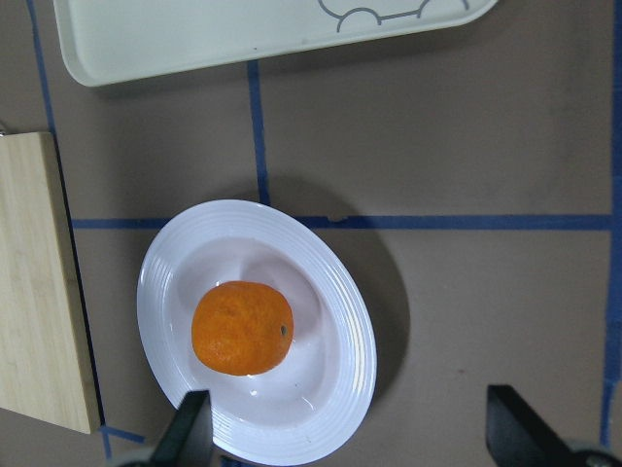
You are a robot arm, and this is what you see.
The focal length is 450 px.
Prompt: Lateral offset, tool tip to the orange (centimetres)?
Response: 6.2 cm left

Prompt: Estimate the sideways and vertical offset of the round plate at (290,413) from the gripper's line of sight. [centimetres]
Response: 3.2 cm left and 11.2 cm down

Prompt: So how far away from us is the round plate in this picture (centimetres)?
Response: approx. 37.5 cm

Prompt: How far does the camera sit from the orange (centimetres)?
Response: approx. 31.9 cm

